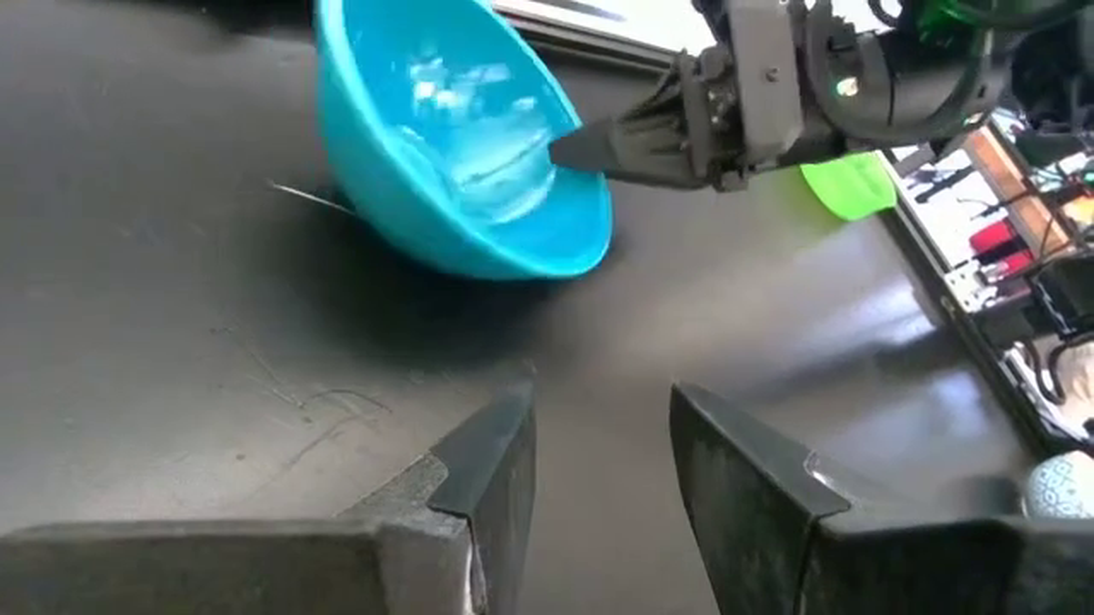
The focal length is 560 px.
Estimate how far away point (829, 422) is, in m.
0.355
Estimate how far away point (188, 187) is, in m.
0.219
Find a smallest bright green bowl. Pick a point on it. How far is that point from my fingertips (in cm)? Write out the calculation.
Where the fingertips would meet: pixel (603, 408), depth ≈ 11.0 cm
Smallest bright green bowl: pixel (848, 181), depth ≈ 49.1 cm
Ahead = object depth − fingertip depth = 49.1 − 11.0 = 38.1 cm
Right of the fingertips ≈ 25.5 cm
Down from the fingertips ≈ -13.5 cm
Straight-line distance = √(ahead² + right² + down²) = √(38.1² + 25.5² + (-13.5)²) = 47.8 cm
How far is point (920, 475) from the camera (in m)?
0.379
